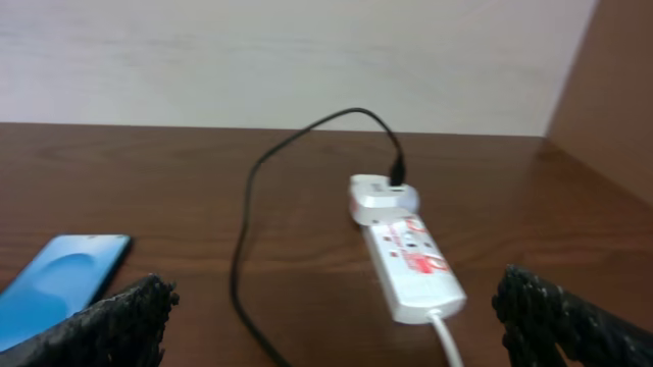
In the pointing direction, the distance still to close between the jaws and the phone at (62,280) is 6 in.
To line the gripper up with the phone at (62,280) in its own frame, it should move 9 in left and 5 in down.
